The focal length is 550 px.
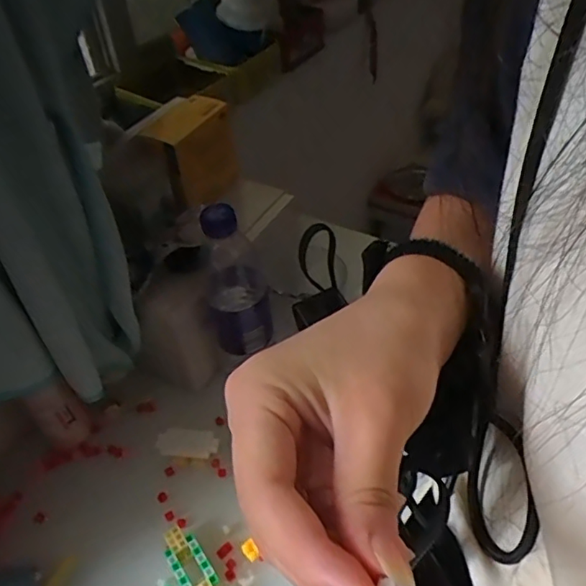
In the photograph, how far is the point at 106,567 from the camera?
0.487 m

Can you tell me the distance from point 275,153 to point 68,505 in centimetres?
64.0

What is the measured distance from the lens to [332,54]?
934 mm

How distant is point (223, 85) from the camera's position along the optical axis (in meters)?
0.691

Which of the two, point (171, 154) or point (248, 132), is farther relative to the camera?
point (248, 132)

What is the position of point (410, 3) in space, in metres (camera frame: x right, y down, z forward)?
(0.235, -0.579, 1.090)

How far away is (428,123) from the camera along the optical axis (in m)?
1.377

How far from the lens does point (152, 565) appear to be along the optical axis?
48.6 centimetres

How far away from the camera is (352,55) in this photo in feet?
3.285

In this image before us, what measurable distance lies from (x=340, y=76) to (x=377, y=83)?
156mm

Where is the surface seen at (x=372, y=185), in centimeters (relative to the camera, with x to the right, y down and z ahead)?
(19.3, -26.3, 133.2)

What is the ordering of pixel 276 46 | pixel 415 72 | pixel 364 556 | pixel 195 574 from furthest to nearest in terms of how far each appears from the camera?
pixel 415 72 → pixel 276 46 → pixel 195 574 → pixel 364 556

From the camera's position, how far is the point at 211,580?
0.455 meters

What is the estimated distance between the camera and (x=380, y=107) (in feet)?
3.907

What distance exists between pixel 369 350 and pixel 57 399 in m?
0.414

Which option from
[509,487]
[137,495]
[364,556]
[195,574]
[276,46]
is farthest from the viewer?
[276,46]

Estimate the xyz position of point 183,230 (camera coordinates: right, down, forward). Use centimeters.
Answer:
(-10.7, -6.1, 53.5)

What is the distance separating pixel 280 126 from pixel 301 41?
135 millimetres

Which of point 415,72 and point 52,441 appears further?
point 415,72

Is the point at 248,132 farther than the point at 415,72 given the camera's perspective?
No

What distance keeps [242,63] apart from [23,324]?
0.449 metres

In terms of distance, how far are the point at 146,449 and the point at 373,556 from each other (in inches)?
17.77

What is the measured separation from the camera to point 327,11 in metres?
0.885
